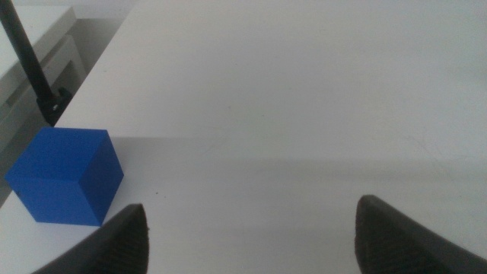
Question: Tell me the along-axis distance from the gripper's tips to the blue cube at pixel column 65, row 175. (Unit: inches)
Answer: 3.6

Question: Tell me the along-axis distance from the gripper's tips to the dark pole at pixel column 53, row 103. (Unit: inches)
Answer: 12.3

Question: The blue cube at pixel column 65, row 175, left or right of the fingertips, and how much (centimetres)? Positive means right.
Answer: -11.4

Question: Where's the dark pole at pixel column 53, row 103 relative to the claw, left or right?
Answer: left

